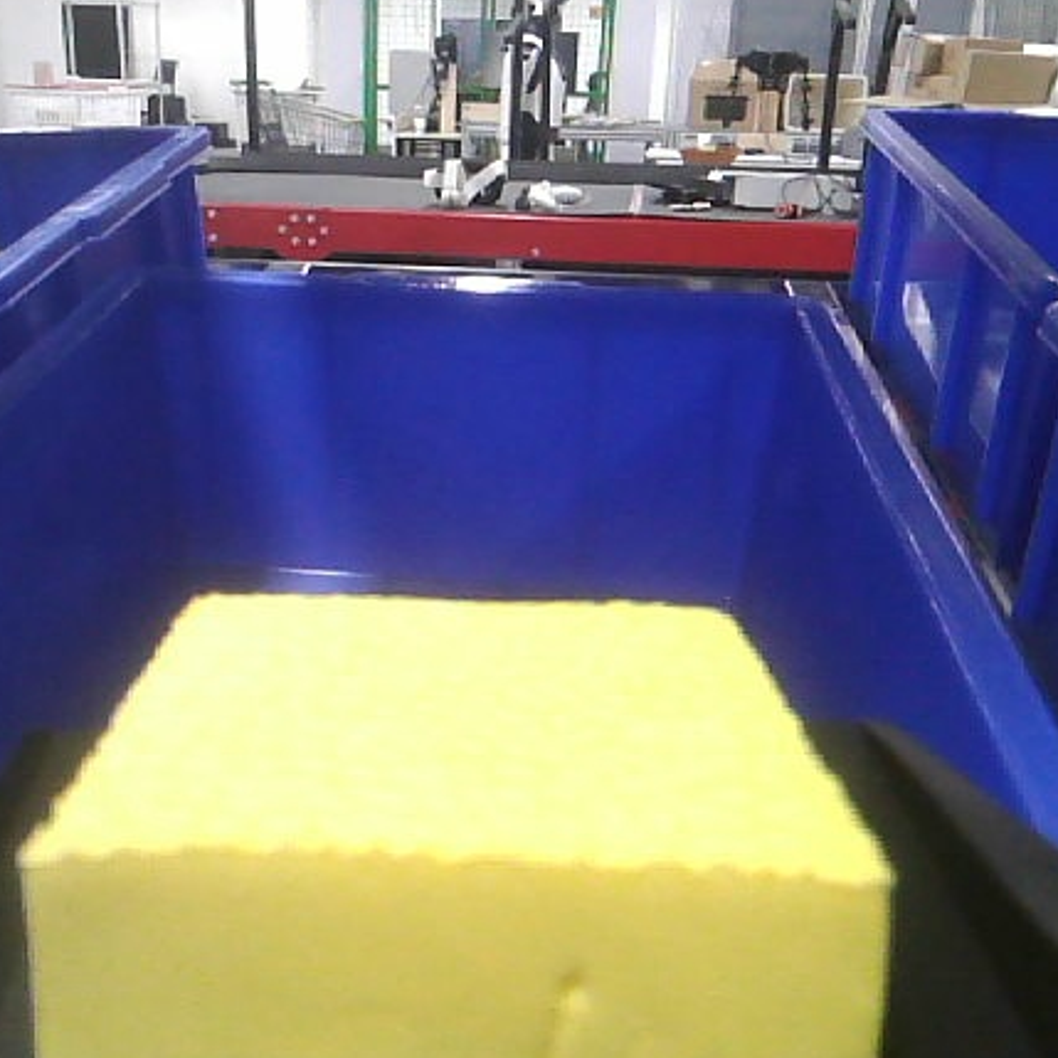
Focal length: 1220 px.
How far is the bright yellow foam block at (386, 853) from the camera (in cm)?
7.0
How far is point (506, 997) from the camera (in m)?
0.070
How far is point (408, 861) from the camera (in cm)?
6.8
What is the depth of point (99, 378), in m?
0.561
